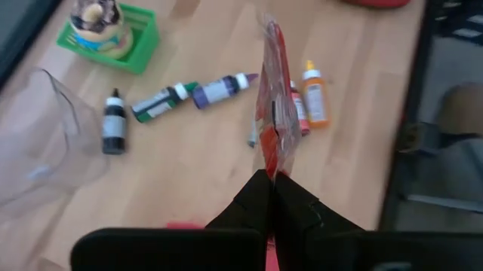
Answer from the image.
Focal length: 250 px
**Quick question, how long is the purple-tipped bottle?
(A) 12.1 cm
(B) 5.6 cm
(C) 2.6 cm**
A

